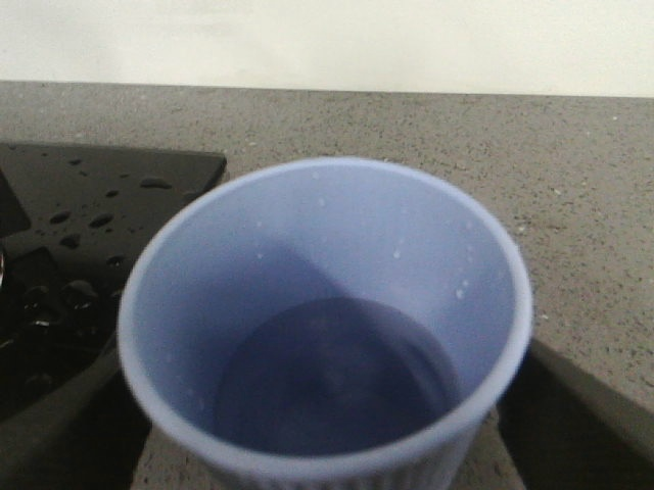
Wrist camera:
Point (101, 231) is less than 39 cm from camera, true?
Yes.

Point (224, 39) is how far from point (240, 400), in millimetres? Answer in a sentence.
The real-world distance between point (240, 400) and point (224, 39) is approximately 331 mm.

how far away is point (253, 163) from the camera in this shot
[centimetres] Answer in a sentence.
The range from the camera to point (253, 163) is 33.5 cm.

